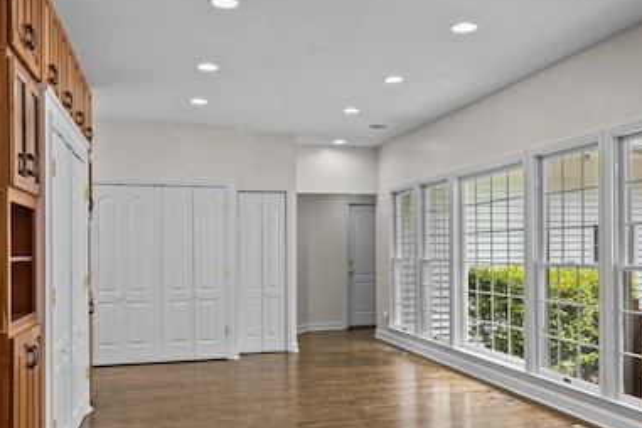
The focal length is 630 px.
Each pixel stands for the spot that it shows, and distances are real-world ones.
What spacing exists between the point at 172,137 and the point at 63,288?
3669 mm

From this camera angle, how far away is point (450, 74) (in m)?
5.28

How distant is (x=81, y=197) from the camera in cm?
477

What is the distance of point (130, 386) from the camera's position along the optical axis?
19.3ft

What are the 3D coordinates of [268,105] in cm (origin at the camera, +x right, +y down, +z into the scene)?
(-51, -107, 638)

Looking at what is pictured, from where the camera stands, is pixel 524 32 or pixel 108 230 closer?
pixel 524 32

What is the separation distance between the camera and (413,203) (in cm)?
777

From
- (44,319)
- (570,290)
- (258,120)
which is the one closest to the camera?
(44,319)

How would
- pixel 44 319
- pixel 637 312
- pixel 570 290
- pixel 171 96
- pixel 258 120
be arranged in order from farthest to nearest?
1. pixel 258 120
2. pixel 171 96
3. pixel 570 290
4. pixel 637 312
5. pixel 44 319

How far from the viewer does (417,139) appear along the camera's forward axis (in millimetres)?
7607

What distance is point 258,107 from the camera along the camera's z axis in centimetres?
644

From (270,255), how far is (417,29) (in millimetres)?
4099

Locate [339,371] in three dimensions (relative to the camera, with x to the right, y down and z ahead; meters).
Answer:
(0.19, 1.64, 6.51)

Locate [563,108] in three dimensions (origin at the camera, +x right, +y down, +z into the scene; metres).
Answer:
(1.87, -0.81, 4.85)

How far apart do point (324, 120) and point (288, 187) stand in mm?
1069

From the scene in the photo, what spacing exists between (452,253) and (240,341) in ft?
9.00

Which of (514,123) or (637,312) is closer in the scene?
(637,312)

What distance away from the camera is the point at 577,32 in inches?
167

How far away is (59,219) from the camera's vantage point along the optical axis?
3.66m

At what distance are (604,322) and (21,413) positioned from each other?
3.68m

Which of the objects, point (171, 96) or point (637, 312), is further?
point (171, 96)

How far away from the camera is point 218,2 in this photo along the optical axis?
379 centimetres

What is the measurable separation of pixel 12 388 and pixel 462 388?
406cm
